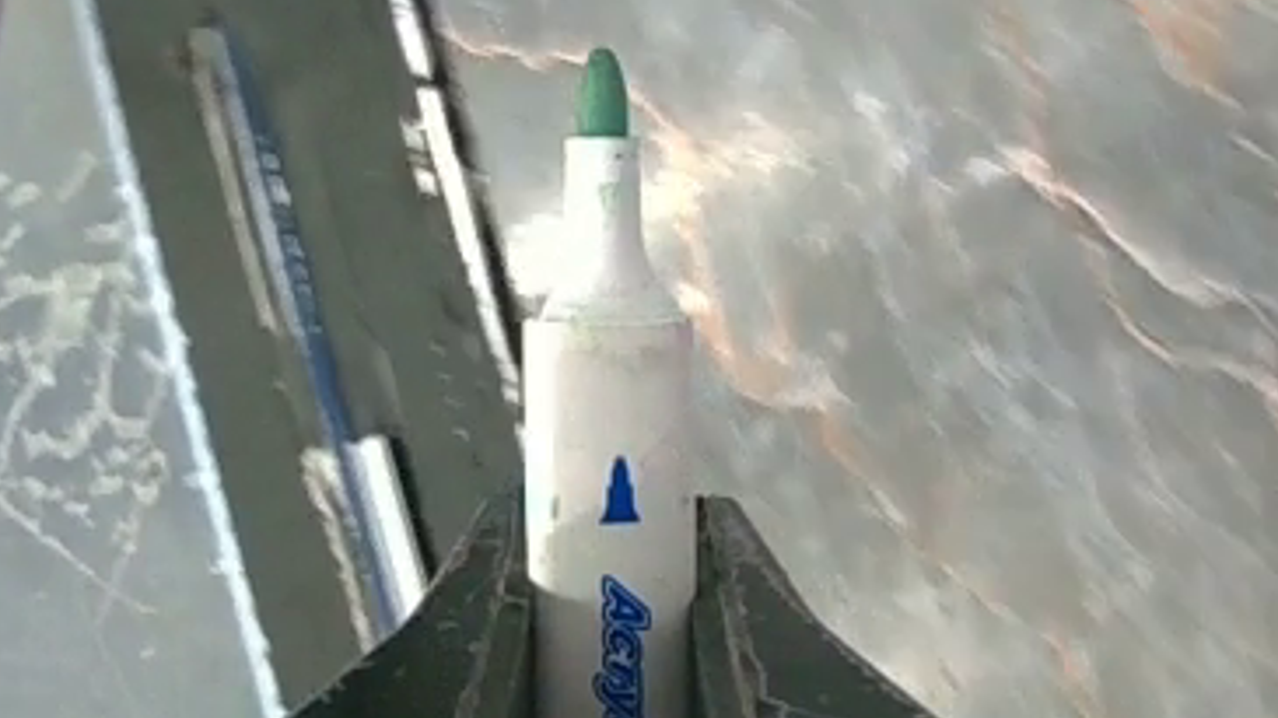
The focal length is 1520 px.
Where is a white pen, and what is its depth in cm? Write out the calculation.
Location: (607, 341)
Edges: (538, 622), (685, 619)
Span in pixels = √((685 − 538)² + (622 − 619)²) = 147 px
True span ≈ 1.1 cm
Depth = focal length × true span ÷ span in pixels = 1520 × 1.1 ÷ 147 = 11.4 cm
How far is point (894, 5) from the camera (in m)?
0.210
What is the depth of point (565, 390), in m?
0.111
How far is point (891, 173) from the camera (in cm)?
21.5
